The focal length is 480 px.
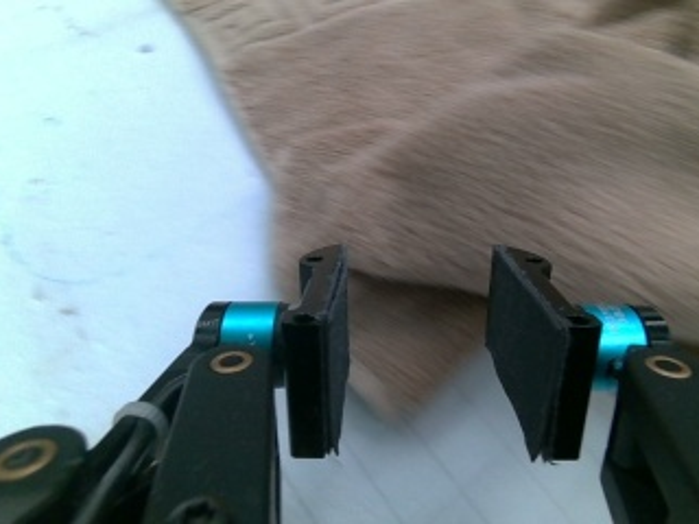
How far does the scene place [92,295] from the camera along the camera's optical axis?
0.565ft

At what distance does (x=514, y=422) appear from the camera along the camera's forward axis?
148mm

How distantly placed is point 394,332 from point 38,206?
149 millimetres

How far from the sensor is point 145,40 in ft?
0.806

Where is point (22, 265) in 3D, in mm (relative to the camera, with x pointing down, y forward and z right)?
(1, 179, -119)

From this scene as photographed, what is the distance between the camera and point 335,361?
83mm

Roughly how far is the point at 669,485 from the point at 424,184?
12.1cm

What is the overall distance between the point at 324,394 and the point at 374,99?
167mm

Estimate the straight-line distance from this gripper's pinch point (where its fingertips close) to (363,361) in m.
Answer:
0.046

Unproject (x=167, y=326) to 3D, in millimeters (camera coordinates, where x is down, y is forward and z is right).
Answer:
(22, 166, -62)

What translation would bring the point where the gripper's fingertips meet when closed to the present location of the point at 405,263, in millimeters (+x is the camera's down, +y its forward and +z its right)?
(-7, 45, 3)

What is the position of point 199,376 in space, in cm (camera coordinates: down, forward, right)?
(1.6, 6.8, -2.1)

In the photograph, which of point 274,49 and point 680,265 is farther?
point 274,49

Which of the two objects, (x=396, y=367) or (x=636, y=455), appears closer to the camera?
(x=636, y=455)

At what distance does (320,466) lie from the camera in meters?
0.143

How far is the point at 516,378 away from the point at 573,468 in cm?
7.5

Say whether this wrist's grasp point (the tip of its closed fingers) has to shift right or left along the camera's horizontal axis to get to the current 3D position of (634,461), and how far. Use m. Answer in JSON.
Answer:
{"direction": "right", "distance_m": 0.027}

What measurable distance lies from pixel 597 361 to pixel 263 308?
0.058 metres

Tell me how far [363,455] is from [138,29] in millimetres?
238

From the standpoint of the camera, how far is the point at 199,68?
9.25 inches

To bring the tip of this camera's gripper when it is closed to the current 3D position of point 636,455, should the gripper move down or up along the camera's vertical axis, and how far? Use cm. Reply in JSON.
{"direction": "down", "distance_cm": 2.1}

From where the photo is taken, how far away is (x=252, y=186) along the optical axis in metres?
0.197

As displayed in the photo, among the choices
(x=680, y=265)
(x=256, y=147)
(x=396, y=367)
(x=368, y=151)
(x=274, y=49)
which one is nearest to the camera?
(x=680, y=265)

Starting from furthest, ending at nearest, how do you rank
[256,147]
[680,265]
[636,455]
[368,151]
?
[256,147], [368,151], [680,265], [636,455]

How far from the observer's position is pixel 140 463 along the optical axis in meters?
0.062

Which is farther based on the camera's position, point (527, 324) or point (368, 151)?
point (368, 151)

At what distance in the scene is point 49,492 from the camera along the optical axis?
0.053 m
